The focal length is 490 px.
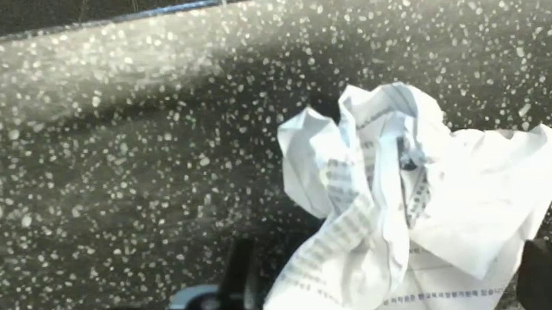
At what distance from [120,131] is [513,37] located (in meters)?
0.148

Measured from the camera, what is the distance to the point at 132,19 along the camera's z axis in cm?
17.4

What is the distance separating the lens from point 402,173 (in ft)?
0.507

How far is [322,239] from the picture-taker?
5.84 inches

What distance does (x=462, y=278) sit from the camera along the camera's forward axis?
164 mm

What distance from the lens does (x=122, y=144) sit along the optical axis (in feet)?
0.598

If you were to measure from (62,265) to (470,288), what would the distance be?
0.150 metres

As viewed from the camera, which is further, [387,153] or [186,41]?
[186,41]

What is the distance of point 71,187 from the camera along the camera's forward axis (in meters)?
0.184

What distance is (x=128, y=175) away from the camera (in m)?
0.184

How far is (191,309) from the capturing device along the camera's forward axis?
0.366 ft

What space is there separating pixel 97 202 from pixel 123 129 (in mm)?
30

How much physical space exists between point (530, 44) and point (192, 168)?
0.439 feet

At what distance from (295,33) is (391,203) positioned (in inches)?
2.79

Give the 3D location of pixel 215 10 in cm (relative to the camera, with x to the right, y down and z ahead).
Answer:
(-2.1, -5.0, 17.5)

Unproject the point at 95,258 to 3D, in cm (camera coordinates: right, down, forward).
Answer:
(-6.9, 4.0, 19.0)

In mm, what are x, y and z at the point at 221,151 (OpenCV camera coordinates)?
(-20, -1, 185)

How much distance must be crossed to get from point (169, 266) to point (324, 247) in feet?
0.237

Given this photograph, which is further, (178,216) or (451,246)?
(178,216)

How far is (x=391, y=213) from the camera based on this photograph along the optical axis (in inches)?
5.80

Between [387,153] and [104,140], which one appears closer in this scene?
[387,153]
